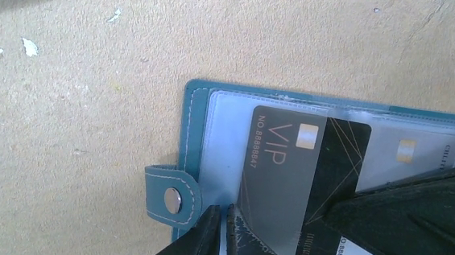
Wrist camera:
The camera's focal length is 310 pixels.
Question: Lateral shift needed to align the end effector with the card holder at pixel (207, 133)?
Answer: Left 0.3 in

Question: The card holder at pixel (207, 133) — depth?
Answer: 5.7 in

